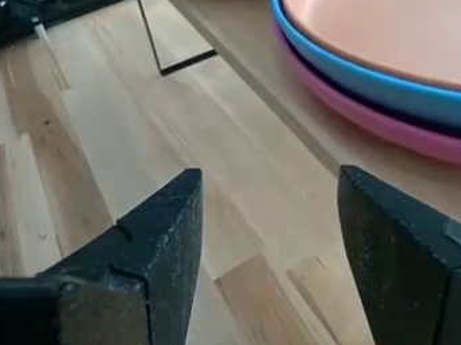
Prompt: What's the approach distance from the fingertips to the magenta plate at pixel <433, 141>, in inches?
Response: That'd be 1.1 inches.

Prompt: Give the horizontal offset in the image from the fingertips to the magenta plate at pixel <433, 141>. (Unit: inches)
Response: Estimate: 2.1 inches to the right.

